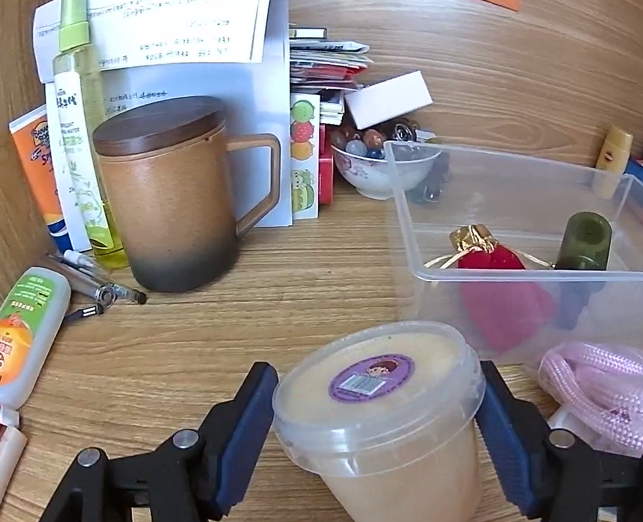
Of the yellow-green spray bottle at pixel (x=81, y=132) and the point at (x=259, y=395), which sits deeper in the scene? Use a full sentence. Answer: Of the yellow-green spray bottle at pixel (x=81, y=132) and the point at (x=259, y=395), the more remote from the camera is the yellow-green spray bottle at pixel (x=81, y=132).
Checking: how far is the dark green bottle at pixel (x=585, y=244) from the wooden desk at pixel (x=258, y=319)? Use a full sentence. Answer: The dark green bottle at pixel (x=585, y=244) and the wooden desk at pixel (x=258, y=319) are 9 in apart.
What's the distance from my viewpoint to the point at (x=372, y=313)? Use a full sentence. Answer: Seen from the camera, the point at (x=372, y=313) lies at a depth of 9 in.
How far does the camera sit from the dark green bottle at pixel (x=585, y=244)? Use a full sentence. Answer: Seen from the camera, the dark green bottle at pixel (x=585, y=244) lies at a depth of 8 in.
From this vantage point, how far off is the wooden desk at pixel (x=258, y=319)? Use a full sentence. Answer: The wooden desk at pixel (x=258, y=319) sits 9 in from the camera.
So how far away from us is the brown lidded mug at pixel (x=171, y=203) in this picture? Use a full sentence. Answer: The picture puts the brown lidded mug at pixel (x=171, y=203) at a depth of 8 in.
